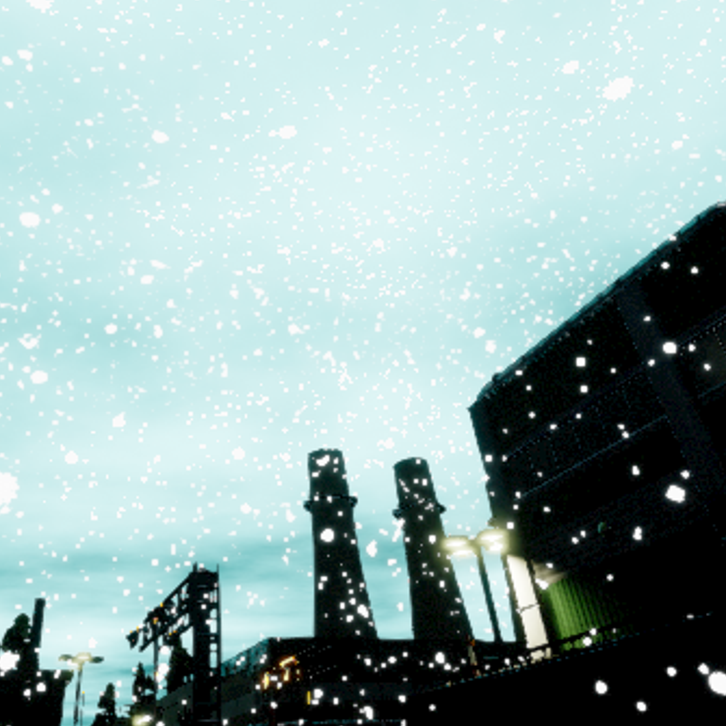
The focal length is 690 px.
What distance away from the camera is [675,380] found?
21082 millimetres

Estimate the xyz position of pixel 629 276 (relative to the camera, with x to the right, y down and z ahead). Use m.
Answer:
(8.43, -2.96, 24.01)

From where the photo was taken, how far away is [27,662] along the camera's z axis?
2645 inches

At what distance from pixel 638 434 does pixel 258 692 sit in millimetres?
33120

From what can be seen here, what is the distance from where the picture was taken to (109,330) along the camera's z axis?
8695mm

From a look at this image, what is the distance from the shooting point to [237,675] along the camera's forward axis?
161 ft

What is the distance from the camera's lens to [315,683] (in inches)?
1763

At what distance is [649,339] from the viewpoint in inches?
864

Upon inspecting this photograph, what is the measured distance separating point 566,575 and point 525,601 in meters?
1.99

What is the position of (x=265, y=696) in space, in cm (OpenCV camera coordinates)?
(-635, 2019, 4448)

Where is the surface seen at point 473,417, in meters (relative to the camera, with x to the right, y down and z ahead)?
(4.12, 1.99, 28.85)

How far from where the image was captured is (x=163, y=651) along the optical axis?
15.3 meters

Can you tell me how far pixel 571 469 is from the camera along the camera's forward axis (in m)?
24.4

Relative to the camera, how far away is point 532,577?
25243 millimetres
